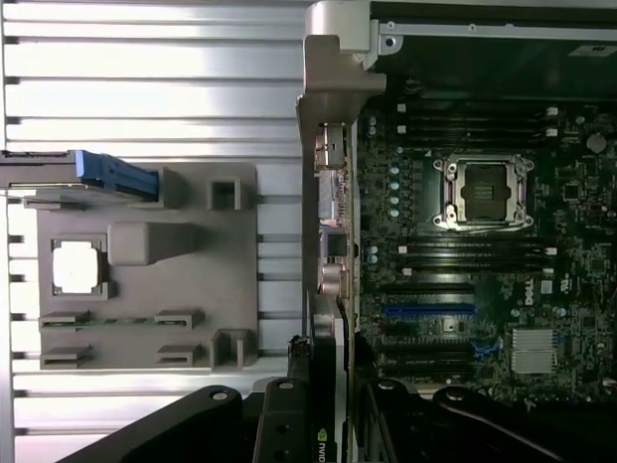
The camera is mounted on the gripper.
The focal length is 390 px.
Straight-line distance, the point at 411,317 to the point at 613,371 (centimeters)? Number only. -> 21.9
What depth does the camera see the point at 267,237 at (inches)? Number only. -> 15.9
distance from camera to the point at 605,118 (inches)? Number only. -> 15.5
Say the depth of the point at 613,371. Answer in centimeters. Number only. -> 39.5
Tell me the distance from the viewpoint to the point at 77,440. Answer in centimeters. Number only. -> 40.0
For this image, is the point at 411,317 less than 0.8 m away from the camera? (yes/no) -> yes
